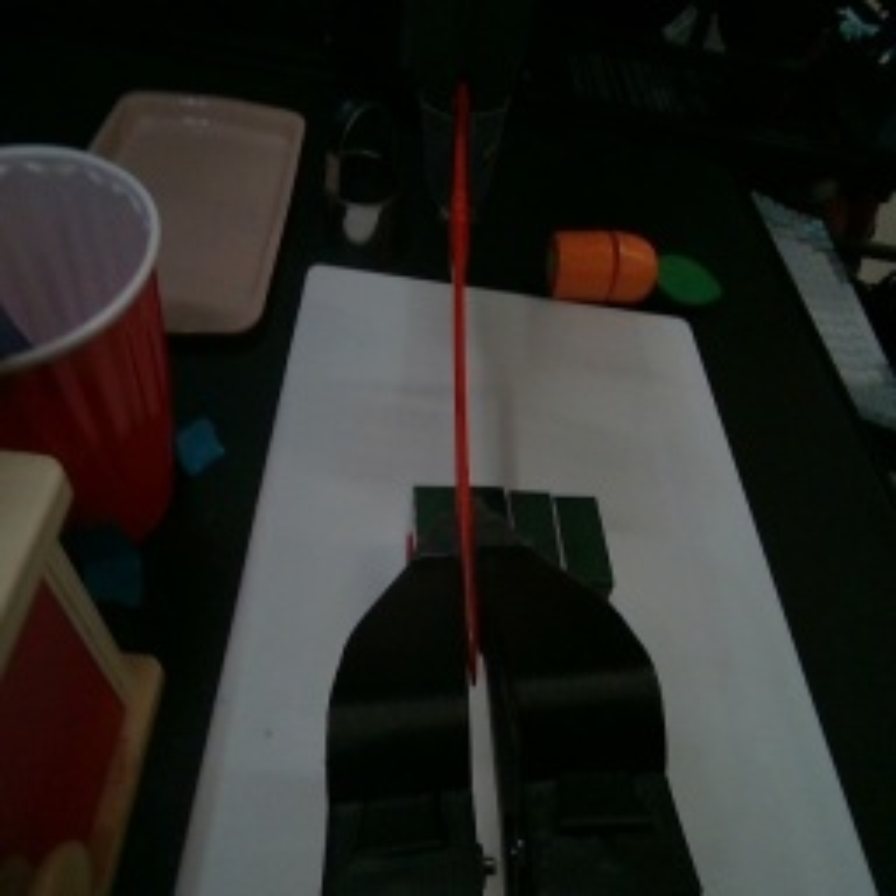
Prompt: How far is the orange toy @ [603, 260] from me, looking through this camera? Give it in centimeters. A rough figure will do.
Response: 37 cm

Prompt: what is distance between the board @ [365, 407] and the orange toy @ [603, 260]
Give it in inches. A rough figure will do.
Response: 7 in

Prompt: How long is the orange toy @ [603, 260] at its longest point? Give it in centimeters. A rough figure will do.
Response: 8 cm

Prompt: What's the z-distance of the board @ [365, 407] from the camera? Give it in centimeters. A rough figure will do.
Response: 31 cm

